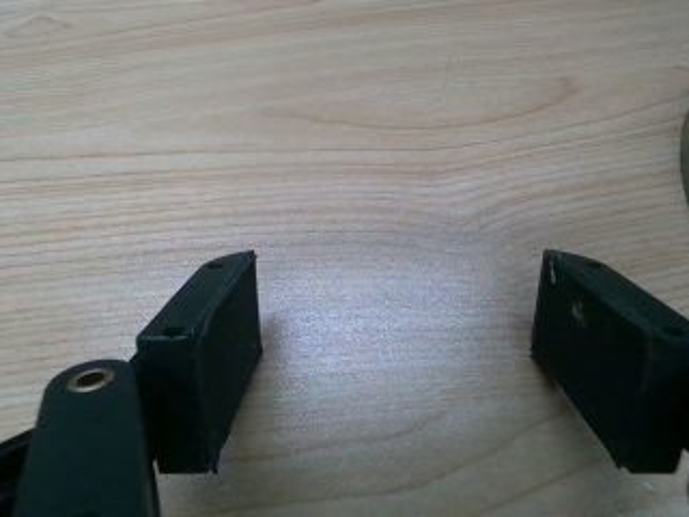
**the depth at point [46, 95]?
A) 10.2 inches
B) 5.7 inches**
B)

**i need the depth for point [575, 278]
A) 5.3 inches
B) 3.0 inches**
B)

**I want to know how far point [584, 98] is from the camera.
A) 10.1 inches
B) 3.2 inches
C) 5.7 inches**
C)

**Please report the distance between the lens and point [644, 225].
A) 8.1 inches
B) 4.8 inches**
B)

